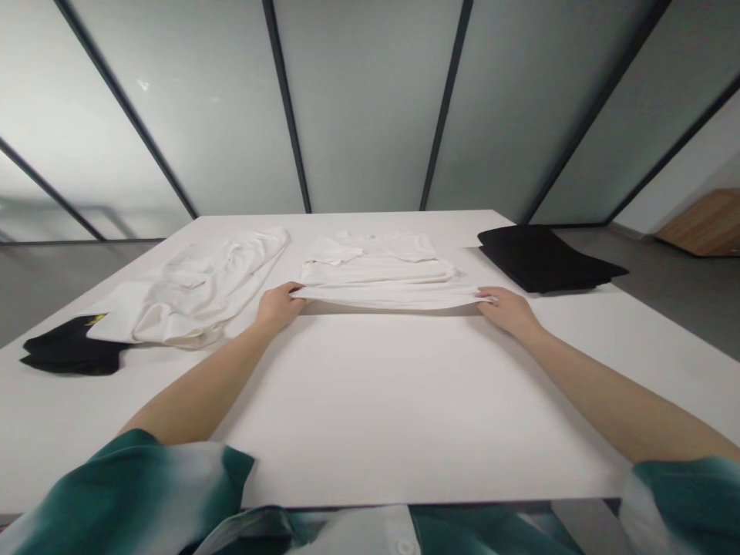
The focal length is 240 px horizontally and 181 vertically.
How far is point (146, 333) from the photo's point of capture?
38.1 centimetres

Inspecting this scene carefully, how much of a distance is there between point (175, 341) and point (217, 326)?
0.090 metres

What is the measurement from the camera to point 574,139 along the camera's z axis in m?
1.880

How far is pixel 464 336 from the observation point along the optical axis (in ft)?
1.323

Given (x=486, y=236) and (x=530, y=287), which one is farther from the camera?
(x=486, y=236)

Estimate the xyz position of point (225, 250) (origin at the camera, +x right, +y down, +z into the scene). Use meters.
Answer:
(-0.416, -0.102, 0.661)

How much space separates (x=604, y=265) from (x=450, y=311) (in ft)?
1.337

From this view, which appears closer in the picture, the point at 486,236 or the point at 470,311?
the point at 470,311

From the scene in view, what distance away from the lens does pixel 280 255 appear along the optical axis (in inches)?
26.13

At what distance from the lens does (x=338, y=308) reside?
44.6 cm

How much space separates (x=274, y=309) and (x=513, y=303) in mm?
413

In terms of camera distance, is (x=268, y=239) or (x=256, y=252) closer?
(x=256, y=252)

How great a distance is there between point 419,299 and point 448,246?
13.05 inches

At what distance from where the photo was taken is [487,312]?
441 mm

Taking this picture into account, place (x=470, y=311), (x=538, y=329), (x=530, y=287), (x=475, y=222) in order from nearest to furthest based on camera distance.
(x=538, y=329) < (x=470, y=311) < (x=530, y=287) < (x=475, y=222)

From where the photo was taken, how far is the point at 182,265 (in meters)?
0.587

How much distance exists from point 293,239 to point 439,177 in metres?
1.758

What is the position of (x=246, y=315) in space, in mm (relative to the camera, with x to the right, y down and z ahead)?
(-250, 103, 466)

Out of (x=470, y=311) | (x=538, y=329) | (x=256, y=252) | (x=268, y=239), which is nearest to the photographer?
(x=538, y=329)

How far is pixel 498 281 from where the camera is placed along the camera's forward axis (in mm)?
581

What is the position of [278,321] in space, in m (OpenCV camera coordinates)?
(-0.159, 0.101, 0.402)

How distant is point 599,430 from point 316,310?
0.429 m

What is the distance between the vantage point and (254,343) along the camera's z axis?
0.360 metres
